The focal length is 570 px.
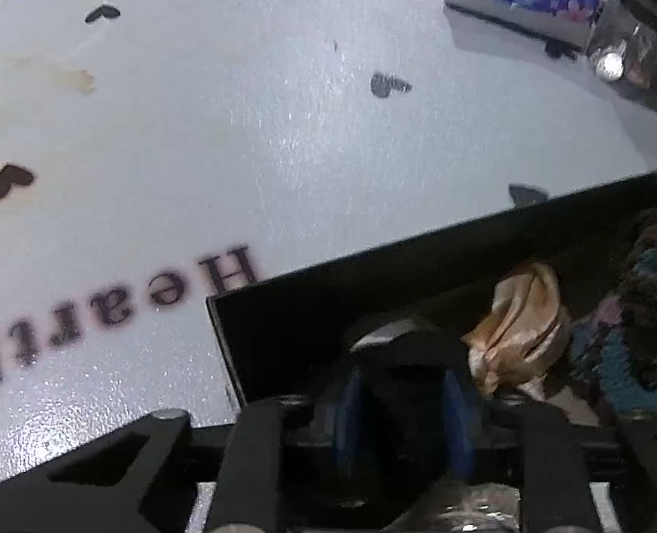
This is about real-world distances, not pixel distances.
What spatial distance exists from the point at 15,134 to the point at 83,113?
45mm

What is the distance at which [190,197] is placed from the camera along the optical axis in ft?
0.90

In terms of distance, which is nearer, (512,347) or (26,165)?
(512,347)

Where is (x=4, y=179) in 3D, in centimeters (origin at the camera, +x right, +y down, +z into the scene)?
(-18.0, -4.5, 27.0)

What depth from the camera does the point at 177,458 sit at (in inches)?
3.43

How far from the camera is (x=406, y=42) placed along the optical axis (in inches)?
14.51

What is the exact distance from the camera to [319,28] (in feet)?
1.21

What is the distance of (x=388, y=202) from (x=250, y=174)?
0.07 meters

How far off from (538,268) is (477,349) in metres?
0.04

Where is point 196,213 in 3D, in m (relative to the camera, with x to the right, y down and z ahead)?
(-0.065, -0.025, 0.267)

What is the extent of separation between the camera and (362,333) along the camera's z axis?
0.20 metres

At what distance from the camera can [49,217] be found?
0.26 metres

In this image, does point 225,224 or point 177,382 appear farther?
point 225,224

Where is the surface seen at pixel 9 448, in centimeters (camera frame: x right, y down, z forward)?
(-13.0, 7.3, 19.2)

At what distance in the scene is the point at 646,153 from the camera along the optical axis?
327 millimetres

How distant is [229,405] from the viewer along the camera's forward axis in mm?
214

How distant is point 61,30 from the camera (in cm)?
35.3

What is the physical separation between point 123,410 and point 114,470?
13.4 centimetres

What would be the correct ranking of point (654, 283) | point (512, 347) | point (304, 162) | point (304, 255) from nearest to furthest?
1. point (654, 283)
2. point (512, 347)
3. point (304, 255)
4. point (304, 162)

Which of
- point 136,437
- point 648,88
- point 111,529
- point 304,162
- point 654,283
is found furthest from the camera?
point 648,88

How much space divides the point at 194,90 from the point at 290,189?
9.8cm

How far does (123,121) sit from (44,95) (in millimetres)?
68

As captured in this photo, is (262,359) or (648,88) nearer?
(262,359)
